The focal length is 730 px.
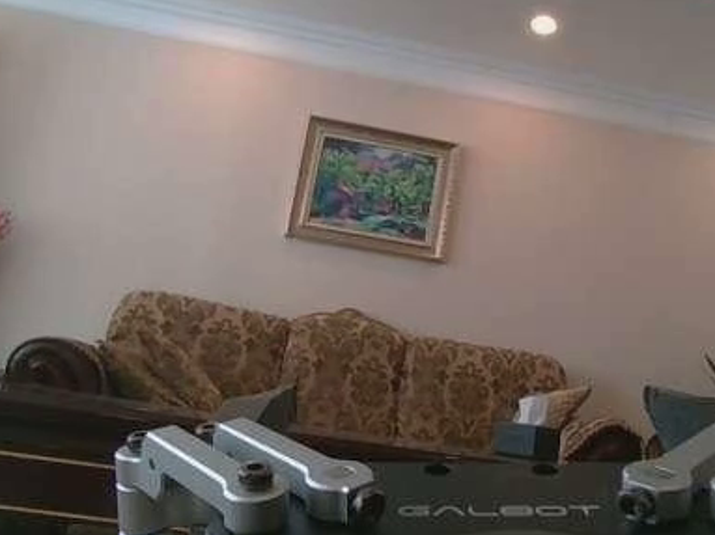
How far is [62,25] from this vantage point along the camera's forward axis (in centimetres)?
375.7

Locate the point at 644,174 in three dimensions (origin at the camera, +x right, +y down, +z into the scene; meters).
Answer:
(1.552, -0.504, 3.781)

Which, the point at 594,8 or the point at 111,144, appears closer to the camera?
the point at 594,8

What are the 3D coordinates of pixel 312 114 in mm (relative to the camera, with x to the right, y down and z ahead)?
(-221, -781, 3724)

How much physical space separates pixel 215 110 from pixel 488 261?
1.564m

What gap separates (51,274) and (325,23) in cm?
182.1

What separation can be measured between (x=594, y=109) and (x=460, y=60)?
2.563ft

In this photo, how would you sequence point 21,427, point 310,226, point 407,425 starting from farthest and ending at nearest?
point 310,226, point 407,425, point 21,427

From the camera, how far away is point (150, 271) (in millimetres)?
3547

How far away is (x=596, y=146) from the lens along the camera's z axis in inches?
149.50

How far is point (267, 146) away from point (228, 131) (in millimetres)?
207

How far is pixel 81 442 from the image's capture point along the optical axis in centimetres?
137.8

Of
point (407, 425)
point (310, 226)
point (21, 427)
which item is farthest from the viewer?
point (310, 226)

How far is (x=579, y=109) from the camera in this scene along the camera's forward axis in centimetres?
383.2

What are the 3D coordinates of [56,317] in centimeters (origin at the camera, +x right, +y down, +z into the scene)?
(-135.4, 22.4, 348.4)

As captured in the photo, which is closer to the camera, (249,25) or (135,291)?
(135,291)

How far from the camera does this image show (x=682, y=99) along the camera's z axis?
385.4cm

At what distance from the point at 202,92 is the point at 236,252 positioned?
2.786 feet

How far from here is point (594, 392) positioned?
3515 millimetres

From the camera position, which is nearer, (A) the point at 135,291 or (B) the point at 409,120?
(A) the point at 135,291

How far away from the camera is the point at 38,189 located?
359.2 cm

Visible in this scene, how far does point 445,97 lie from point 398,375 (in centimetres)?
151.4

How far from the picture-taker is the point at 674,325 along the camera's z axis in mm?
3618
